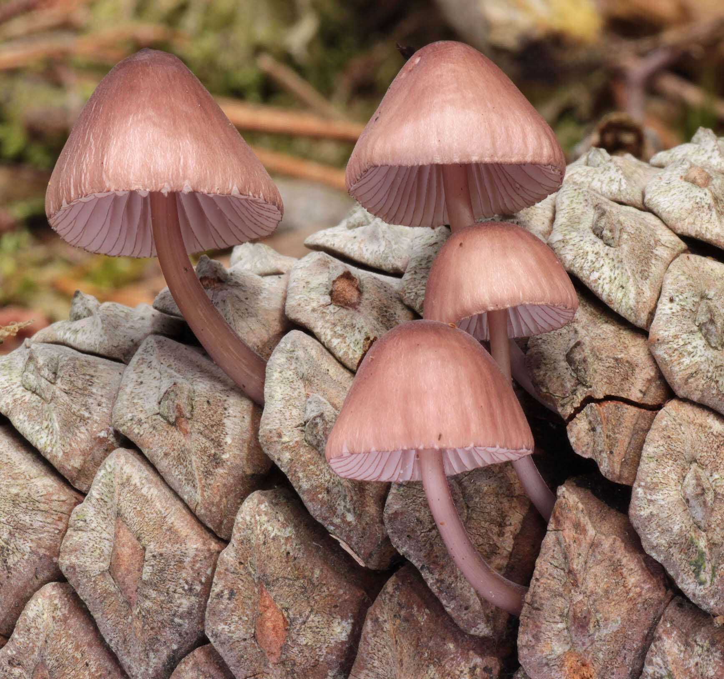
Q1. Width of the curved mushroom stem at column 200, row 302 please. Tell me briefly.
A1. Close to 0.002 m.

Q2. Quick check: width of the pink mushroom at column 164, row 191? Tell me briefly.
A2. Best guess: 0.013 m.

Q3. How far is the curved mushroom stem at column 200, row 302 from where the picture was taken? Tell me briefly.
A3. About 0.074 m.

